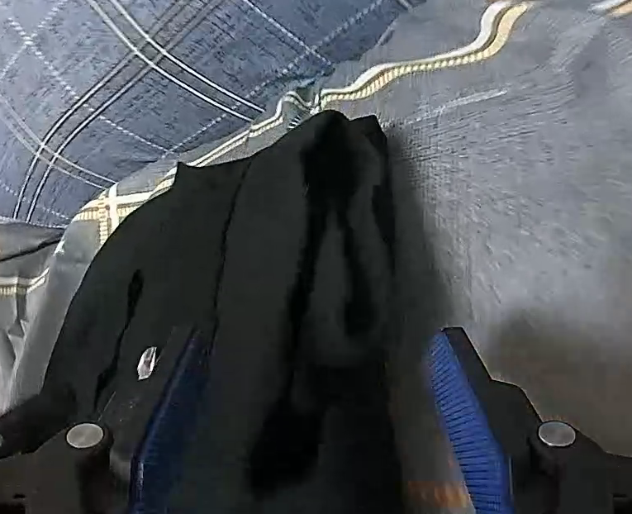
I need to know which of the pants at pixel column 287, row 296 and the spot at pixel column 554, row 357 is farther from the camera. The pants at pixel column 287, row 296
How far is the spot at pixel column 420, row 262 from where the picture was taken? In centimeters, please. About 18.4 cm
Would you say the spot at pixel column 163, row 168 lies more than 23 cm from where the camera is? Yes
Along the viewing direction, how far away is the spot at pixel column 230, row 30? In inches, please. About 12.2 in
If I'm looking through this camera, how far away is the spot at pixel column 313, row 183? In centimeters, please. About 18.0 cm
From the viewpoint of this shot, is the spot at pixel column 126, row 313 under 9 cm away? No
